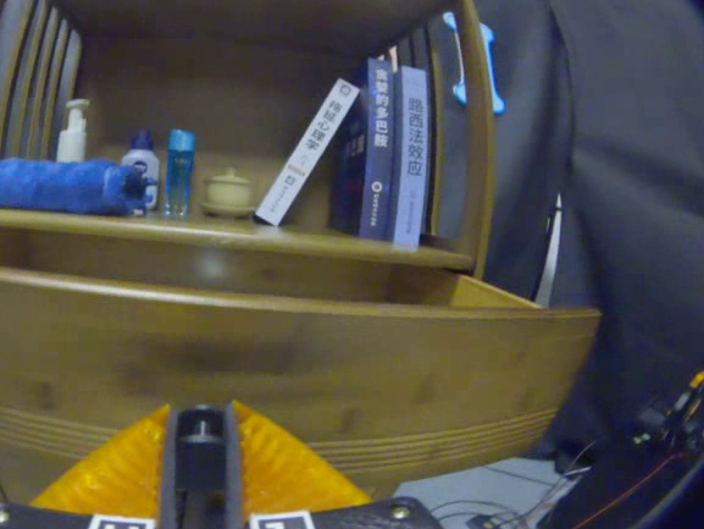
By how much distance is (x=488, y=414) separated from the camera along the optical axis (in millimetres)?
220

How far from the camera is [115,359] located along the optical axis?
147mm

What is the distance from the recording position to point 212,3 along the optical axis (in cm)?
44.9

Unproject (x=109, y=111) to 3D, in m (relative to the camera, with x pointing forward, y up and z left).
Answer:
(0.545, 0.310, 0.392)

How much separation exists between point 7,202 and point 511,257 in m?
1.07

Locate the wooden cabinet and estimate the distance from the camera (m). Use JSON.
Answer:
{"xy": [475, 160], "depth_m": 0.413}

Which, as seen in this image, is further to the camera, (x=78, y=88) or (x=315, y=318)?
(x=78, y=88)

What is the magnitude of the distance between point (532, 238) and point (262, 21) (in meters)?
0.89

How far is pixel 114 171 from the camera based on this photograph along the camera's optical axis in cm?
33.5

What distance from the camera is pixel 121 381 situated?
149mm

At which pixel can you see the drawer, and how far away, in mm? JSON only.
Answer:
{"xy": [206, 361], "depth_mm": 160}

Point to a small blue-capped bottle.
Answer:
(142,163)

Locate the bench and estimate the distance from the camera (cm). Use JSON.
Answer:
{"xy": [206, 233], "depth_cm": 31.7}

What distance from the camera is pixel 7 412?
128 millimetres

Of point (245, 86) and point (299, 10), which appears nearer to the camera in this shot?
point (299, 10)

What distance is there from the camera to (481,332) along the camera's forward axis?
20.4cm

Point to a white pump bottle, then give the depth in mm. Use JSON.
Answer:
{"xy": [73, 132], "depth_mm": 449}

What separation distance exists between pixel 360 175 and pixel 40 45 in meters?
0.49

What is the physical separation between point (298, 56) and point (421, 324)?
26.61 inches

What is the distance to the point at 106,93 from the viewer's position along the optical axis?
1.759 ft

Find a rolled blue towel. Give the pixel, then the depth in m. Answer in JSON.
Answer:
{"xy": [59, 183], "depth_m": 0.301}

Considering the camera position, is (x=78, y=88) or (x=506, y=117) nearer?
(x=78, y=88)

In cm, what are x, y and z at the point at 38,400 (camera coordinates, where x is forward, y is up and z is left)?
(13.5, -7.8, 14.0)
